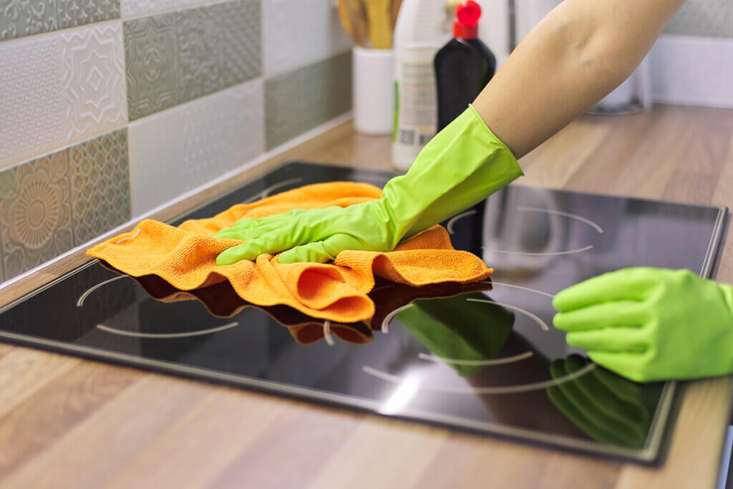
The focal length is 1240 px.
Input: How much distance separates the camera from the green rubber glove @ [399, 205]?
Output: About 1068mm.
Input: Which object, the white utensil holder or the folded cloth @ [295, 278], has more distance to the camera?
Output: The white utensil holder sits farther back.
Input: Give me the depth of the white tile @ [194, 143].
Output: Close to 1312mm.
